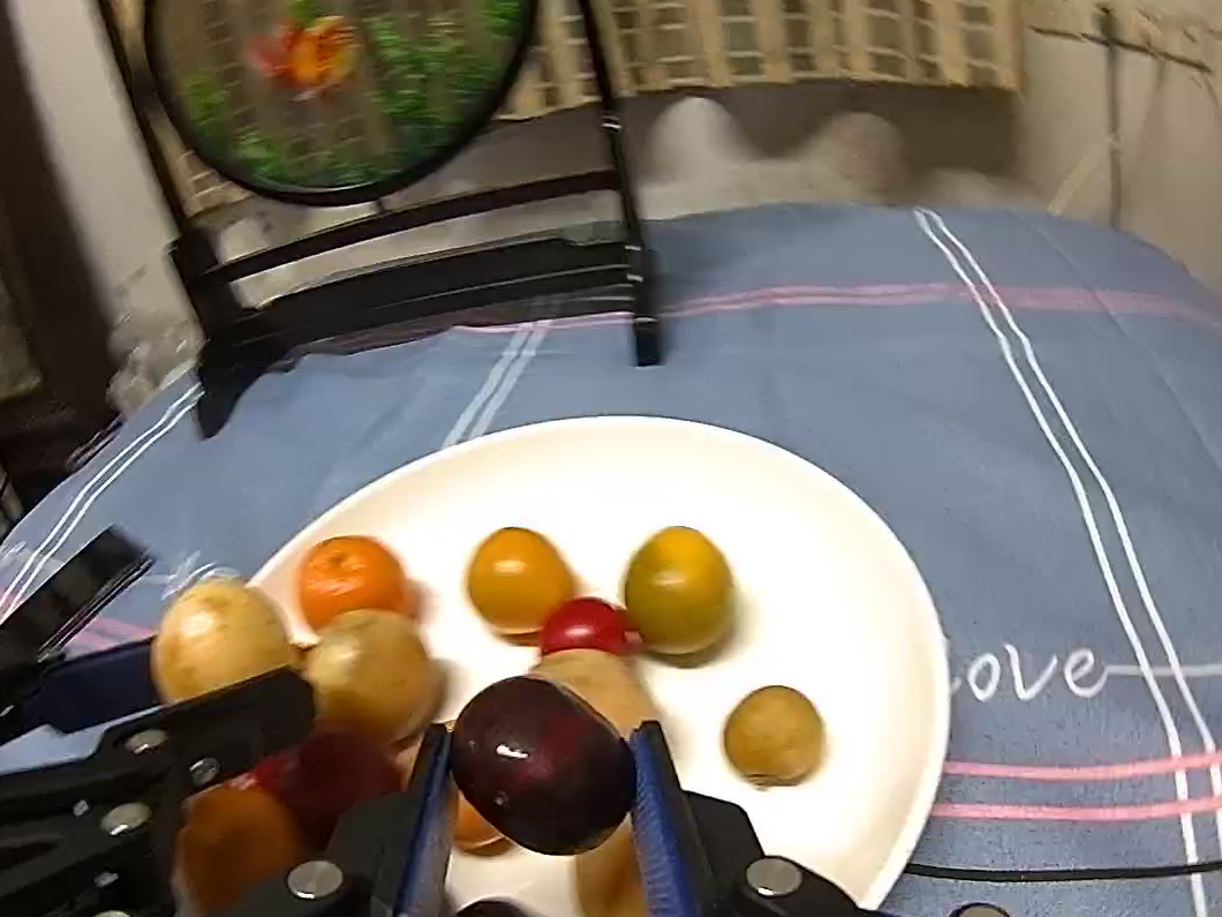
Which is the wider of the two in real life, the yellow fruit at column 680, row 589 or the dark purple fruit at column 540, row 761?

the yellow fruit

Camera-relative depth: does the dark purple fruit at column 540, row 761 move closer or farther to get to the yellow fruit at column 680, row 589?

farther

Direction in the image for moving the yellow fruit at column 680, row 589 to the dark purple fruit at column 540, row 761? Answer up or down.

down

